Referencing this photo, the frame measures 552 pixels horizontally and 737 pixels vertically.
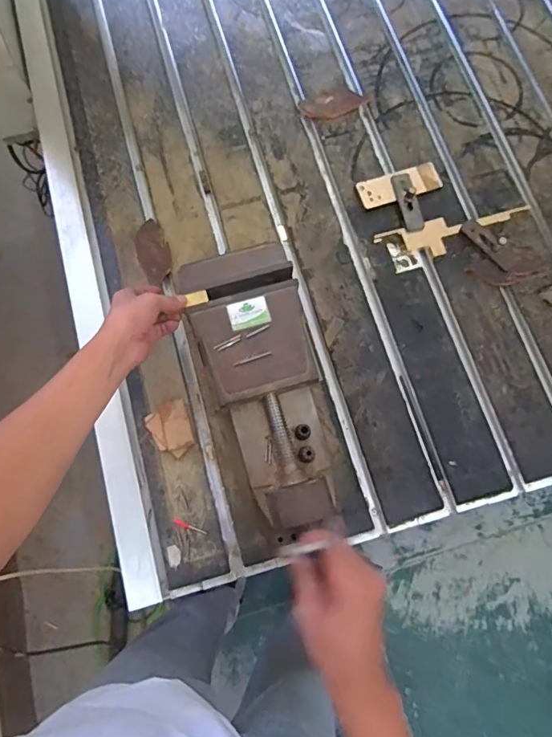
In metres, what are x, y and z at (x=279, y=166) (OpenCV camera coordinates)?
(0.006, -0.335, 0.766)

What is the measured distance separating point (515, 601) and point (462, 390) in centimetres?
95.8

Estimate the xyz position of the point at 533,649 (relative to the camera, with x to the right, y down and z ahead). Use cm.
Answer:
(69.0, 75.3, 127.9)

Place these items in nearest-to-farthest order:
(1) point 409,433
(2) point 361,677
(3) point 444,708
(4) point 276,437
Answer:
(2) point 361,677, (4) point 276,437, (1) point 409,433, (3) point 444,708

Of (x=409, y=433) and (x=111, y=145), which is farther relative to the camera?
(x=111, y=145)

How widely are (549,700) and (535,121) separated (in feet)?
4.579

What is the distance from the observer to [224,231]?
731 mm

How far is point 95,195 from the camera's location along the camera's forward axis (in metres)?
0.746

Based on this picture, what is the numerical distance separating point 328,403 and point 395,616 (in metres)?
0.918

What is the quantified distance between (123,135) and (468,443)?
2.422 feet

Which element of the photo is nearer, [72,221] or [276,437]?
[276,437]

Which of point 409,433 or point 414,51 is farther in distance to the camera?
point 414,51

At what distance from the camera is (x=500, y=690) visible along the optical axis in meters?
1.260

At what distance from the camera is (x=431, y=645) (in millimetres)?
1277

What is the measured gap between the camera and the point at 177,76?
2.642ft

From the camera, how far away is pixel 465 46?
0.827m

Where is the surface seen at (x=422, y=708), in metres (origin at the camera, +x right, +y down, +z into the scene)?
(0.381, 0.885, 1.239)

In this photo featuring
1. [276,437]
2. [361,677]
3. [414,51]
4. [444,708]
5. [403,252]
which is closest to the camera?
[361,677]

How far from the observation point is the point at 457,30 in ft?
2.744

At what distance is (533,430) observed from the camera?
66.3cm

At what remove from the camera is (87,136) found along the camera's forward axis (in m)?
0.778

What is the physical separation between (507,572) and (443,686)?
1.138 ft

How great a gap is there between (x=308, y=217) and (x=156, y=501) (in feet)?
1.597
